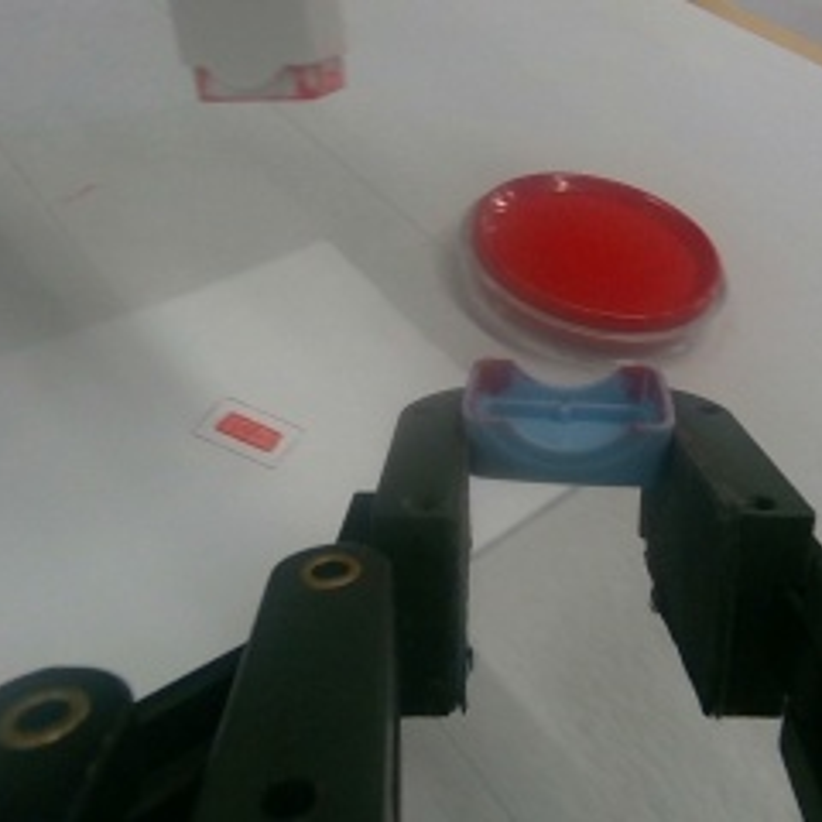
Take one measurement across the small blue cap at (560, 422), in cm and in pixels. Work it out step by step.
Real size ≈ 2.3 cm
Endpoints: (466, 420), (672, 426)
Apparent size = √((672 − 466)² + (426 − 420)²) = 206 px
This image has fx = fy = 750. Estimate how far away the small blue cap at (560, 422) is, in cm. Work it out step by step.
Depth = focal length × real size ÷ apparent size = 750 × 2.3 ÷ 206 = 8.4 cm
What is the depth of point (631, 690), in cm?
14.2
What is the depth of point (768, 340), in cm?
22.5
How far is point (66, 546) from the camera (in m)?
0.14
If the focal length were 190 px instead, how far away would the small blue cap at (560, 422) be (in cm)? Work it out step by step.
Depth = focal length × real size ÷ apparent size = 190 × 2.3 ÷ 206 = 2.1 cm
